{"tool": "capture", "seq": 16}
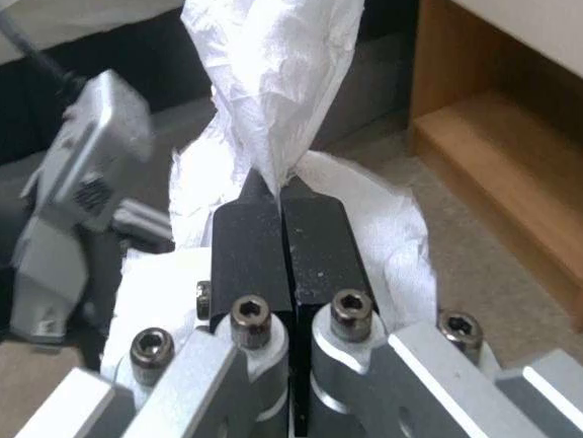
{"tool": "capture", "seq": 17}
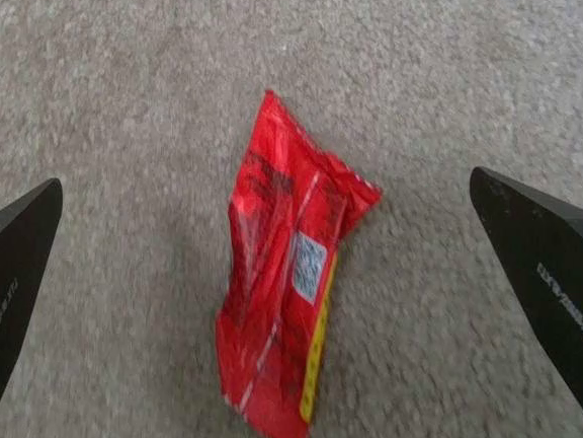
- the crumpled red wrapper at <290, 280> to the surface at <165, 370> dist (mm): 45
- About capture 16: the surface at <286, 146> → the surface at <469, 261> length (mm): 786
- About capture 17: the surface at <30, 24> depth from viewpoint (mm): 171
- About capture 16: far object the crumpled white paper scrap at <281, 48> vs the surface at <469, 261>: surface at <469, 261>
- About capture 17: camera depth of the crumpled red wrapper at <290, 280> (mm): 146
